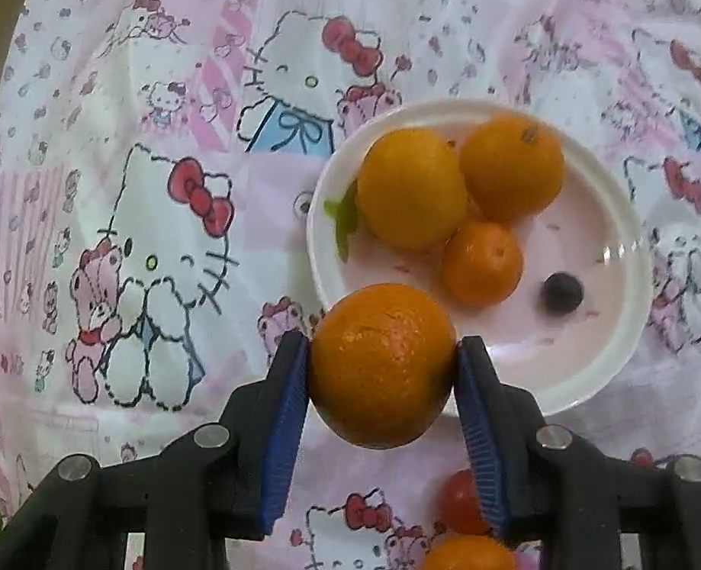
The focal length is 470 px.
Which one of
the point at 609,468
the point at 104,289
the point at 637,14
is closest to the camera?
the point at 609,468

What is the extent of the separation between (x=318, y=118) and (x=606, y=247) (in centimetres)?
19.5

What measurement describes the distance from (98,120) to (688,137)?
1.407 ft

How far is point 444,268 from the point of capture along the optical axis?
238 mm

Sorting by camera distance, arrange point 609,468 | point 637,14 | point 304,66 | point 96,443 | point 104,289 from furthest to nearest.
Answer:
point 637,14 → point 304,66 → point 104,289 → point 96,443 → point 609,468

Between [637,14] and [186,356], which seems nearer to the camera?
[186,356]

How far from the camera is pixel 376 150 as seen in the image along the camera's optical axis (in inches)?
8.97

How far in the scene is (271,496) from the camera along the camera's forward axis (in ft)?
0.251

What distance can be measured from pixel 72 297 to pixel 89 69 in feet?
0.557

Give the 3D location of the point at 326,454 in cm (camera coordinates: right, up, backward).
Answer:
(-1.2, -8.1, -21.5)

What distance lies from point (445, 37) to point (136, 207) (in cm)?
24.1

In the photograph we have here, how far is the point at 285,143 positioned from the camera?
0.265m

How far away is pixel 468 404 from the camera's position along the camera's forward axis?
102 millimetres

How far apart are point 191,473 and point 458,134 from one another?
0.859 feet

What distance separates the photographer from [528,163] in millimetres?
233

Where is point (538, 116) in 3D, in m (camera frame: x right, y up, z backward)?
(0.129, 0.114, -0.291)

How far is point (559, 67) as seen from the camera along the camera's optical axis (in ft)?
1.001

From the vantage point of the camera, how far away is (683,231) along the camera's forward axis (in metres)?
0.263

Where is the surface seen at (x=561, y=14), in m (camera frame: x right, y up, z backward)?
(0.181, 0.228, -0.325)

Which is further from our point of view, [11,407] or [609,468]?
[11,407]

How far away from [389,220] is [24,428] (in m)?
0.236

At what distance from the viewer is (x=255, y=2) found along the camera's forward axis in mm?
306

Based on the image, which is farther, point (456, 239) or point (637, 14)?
point (637, 14)
